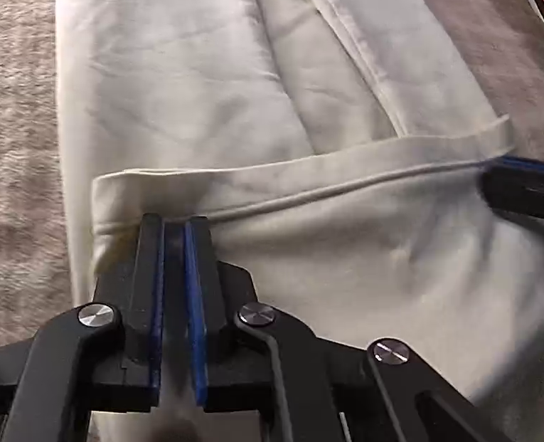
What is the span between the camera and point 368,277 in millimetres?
157

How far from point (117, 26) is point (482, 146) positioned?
17.6 cm

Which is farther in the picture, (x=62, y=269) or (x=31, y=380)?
(x=62, y=269)

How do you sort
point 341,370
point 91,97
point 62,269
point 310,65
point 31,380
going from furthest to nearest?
point 310,65
point 91,97
point 62,269
point 341,370
point 31,380

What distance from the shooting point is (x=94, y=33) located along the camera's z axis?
0.490ft

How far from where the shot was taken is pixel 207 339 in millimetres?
84

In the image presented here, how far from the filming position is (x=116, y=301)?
0.296 feet

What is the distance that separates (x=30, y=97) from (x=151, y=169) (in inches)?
2.11

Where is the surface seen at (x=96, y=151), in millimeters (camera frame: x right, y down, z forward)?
(-56, -21, 131)

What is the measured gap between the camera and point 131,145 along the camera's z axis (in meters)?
0.139

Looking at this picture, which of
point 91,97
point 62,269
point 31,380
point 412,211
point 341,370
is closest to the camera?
point 31,380

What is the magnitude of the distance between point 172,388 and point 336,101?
132mm

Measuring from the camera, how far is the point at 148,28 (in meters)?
0.162

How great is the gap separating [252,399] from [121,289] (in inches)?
1.53

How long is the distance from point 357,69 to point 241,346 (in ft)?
0.509

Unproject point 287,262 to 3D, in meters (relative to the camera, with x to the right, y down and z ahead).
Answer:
(0.006, 0.014, 0.149)

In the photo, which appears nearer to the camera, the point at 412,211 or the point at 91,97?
the point at 91,97

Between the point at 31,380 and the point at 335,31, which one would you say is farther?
the point at 335,31

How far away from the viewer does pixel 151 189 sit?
132 mm

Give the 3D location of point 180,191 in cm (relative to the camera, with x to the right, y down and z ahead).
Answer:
(-2.9, -0.9, 13.7)

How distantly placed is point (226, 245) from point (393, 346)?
71mm

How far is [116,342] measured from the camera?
0.081m

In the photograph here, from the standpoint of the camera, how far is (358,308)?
5.95 inches
